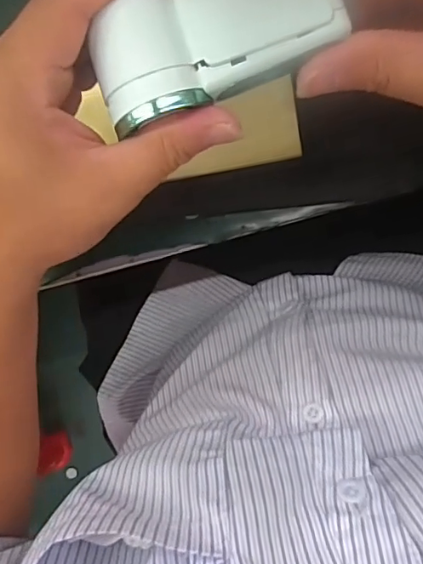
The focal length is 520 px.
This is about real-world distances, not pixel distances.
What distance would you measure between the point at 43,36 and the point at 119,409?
1.135 feet

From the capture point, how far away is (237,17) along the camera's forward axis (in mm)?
189

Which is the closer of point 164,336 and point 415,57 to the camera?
point 415,57

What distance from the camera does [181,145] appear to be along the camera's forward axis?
199mm

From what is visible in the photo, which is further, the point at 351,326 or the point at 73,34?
the point at 351,326

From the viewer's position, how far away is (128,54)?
182 millimetres

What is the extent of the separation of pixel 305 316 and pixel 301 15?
0.646ft

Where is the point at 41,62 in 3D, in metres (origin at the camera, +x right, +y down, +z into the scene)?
(-0.060, -0.077, 0.174)

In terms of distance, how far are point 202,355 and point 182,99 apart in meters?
0.197

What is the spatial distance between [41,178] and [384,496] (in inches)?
8.62

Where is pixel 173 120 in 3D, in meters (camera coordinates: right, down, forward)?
(-0.015, -0.062, 0.197)

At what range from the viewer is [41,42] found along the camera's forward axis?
0.172 metres

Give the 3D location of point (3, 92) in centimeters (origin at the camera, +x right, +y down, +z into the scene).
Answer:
(-7.4, -6.7, 17.6)

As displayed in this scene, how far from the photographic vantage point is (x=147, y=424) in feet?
1.101

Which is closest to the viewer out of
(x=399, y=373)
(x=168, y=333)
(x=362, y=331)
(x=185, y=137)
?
(x=185, y=137)

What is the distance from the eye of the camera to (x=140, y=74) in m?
0.184

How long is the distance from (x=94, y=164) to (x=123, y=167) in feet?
0.037

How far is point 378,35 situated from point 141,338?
0.329m

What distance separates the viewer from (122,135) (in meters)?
0.195

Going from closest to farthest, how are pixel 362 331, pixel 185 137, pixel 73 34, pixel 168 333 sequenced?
pixel 73 34 < pixel 185 137 < pixel 362 331 < pixel 168 333

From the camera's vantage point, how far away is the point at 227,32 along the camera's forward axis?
0.621 feet

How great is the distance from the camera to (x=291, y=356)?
0.319 metres

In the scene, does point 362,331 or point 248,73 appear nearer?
point 248,73
